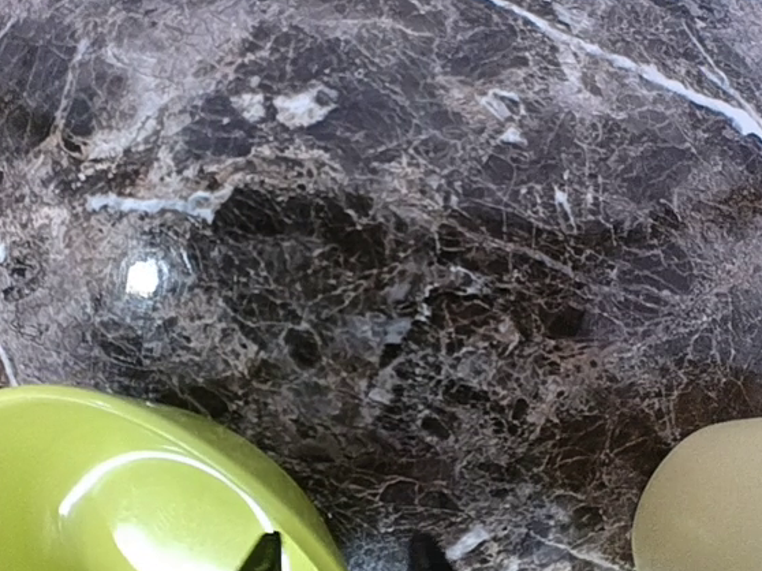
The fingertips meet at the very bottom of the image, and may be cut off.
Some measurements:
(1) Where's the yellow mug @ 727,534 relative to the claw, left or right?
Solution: Right.
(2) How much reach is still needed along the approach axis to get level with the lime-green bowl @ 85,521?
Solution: Around 1.1 cm.
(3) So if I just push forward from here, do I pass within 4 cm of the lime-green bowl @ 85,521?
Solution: No.
